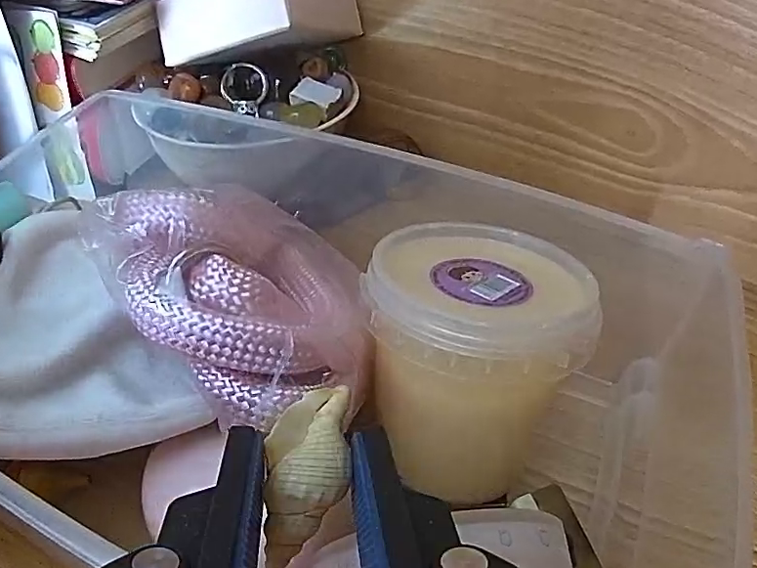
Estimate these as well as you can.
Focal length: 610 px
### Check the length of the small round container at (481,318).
8.3 cm.

